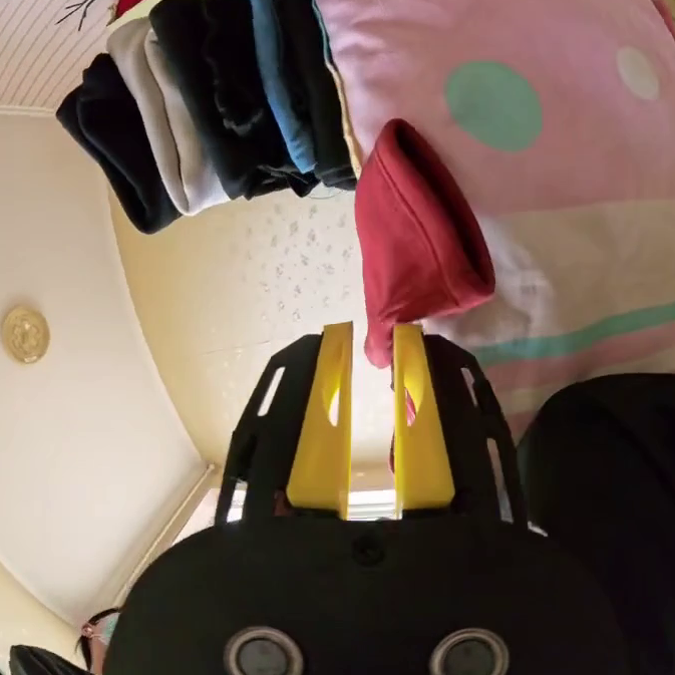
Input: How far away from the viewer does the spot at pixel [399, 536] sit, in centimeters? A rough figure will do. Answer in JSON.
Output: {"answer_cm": 5}
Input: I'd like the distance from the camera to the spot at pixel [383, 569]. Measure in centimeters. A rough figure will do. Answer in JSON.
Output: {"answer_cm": 4}
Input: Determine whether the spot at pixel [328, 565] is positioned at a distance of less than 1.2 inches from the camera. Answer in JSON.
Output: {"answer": false}
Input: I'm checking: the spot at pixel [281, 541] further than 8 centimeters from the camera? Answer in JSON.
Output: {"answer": false}
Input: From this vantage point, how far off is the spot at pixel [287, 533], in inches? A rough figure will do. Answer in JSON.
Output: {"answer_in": 2}
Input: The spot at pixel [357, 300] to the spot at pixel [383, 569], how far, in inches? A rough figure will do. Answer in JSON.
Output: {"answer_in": 77}
